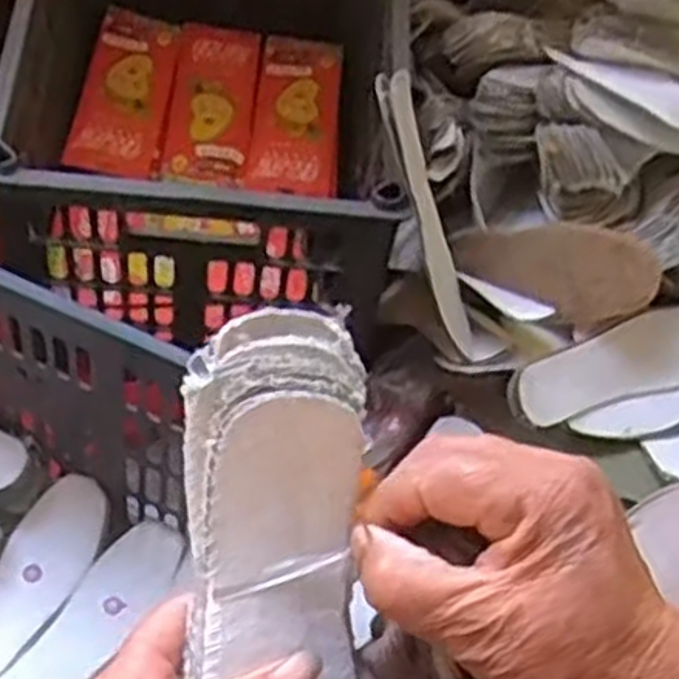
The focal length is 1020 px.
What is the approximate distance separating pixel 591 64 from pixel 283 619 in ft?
2.412

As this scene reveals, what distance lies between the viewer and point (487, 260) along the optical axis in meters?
0.930

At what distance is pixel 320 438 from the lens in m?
0.332

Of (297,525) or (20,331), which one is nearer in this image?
(297,525)

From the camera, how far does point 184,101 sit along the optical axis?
116.0 centimetres

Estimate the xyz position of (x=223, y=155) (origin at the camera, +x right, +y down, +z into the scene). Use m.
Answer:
(-0.126, -0.193, 1.120)

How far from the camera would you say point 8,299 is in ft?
2.382

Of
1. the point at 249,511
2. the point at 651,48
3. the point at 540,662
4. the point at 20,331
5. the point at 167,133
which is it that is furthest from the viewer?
the point at 167,133

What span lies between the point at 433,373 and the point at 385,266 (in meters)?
0.109

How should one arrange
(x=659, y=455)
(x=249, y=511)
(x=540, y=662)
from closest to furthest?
1. (x=540, y=662)
2. (x=249, y=511)
3. (x=659, y=455)

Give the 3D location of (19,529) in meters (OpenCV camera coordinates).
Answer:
(-0.274, 0.161, 0.835)

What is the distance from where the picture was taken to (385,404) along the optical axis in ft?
3.082

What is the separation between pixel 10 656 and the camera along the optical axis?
768 mm

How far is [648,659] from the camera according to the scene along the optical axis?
0.293 metres

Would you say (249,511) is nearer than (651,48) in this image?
Yes

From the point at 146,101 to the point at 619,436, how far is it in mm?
626

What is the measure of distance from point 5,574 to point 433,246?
0.449m

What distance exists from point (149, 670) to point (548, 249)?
660 millimetres

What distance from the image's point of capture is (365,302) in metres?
0.929

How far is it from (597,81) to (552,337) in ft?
0.721

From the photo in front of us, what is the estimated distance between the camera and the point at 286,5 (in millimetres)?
1236

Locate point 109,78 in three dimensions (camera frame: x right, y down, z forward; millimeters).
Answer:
(-259, -288, 1170)

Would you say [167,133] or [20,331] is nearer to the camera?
[20,331]
